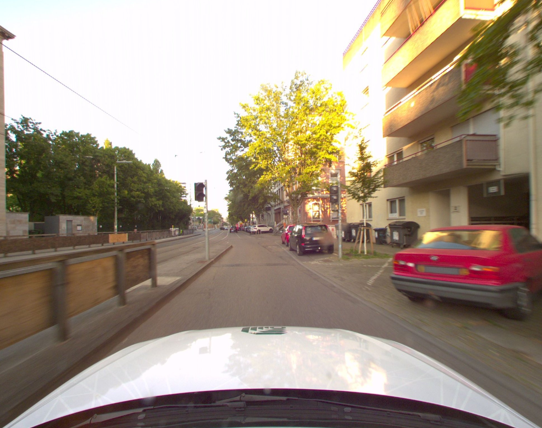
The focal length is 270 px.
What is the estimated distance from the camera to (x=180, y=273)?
25.3ft

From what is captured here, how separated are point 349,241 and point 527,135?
12.8 metres

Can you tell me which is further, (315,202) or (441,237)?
(315,202)

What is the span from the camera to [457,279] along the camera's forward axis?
13.2ft

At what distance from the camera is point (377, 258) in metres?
11.1

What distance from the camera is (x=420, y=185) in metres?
14.6

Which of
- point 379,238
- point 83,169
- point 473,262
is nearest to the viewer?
point 473,262

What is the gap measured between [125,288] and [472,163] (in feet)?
38.8

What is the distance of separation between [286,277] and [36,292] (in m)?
5.84

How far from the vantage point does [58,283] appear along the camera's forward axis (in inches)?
125

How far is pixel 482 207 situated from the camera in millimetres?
14399

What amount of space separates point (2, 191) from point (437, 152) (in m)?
34.9

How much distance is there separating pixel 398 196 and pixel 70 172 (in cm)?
3778

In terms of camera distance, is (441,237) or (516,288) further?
(441,237)

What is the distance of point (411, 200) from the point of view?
50.4 feet

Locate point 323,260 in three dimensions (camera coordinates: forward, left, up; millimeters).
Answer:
(11112, -2105, -1888)

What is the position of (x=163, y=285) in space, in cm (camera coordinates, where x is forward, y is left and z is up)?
(617, 251, -164)

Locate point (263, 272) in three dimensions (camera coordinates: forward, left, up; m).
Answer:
(8.72, 0.27, -1.87)

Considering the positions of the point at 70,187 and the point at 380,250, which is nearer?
the point at 380,250

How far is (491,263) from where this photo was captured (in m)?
3.85

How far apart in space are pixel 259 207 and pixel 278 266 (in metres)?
36.6

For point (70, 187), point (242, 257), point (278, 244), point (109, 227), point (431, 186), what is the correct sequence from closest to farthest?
point (242, 257), point (431, 186), point (278, 244), point (70, 187), point (109, 227)

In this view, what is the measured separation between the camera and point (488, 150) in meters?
10.5
